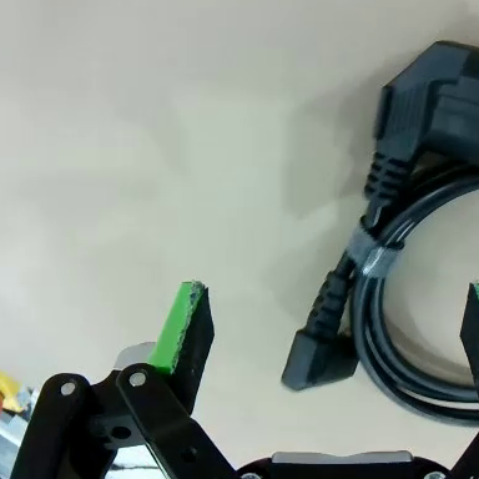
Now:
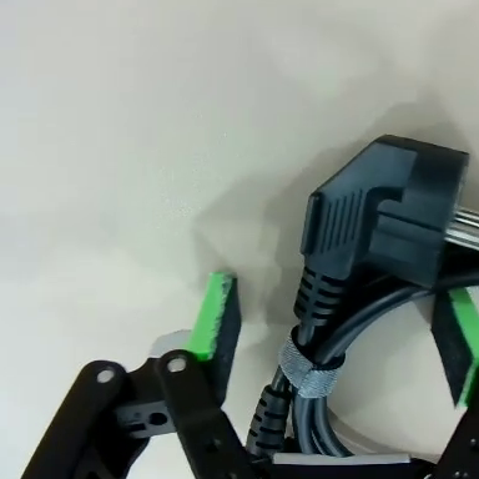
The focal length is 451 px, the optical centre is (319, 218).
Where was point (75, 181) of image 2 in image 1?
[177, 79]
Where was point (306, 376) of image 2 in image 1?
[370, 252]
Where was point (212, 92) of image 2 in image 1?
[303, 6]
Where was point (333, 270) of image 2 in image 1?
[399, 152]
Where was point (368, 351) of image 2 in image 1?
[423, 244]
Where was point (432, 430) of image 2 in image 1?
hidden
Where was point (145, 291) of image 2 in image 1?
[229, 179]
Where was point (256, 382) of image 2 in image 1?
[320, 271]
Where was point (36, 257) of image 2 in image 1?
[131, 150]
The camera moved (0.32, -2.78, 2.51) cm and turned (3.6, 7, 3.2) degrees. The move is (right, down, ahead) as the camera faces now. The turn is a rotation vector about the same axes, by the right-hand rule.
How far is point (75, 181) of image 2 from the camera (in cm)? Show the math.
Same point in image 1: (177, 79)
Lens distortion: too large to triangulate
Estimated depth ≈ 13.4 cm
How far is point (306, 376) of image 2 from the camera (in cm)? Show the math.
Same point in image 1: (370, 252)
Lens distortion: too large to triangulate
Estimated depth ≈ 13.7 cm
